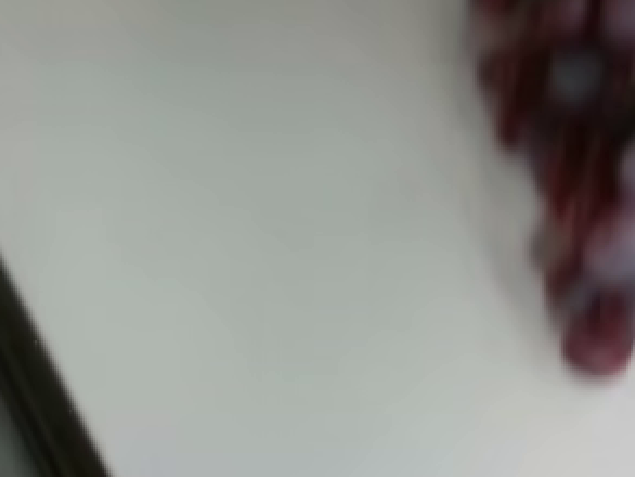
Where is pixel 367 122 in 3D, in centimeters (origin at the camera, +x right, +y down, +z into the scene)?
(1.4, -3.4, 39.7)

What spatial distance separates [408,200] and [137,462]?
0.360 feet

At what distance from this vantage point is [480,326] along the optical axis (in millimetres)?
390

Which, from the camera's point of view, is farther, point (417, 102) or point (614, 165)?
point (417, 102)

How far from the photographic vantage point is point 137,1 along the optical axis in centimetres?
40.0

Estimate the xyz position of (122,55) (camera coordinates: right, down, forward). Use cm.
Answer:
(-5.8, -5.5, 39.7)

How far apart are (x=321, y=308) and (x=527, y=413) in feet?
0.216

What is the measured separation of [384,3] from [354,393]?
0.115m

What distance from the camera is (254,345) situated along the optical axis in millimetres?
385

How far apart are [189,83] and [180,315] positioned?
6.9cm

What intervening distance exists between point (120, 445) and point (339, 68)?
0.420 feet

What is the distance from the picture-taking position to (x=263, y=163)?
0.394 metres

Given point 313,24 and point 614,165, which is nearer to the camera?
point 614,165

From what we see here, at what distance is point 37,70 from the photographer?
395mm

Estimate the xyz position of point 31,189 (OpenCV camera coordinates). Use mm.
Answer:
(-84, -15, 389)

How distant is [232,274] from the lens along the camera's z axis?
388mm

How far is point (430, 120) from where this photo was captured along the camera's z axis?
39.8 centimetres

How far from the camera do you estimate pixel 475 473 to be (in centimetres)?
38.3

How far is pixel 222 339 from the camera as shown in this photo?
0.385 metres

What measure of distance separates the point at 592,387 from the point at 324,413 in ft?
0.252
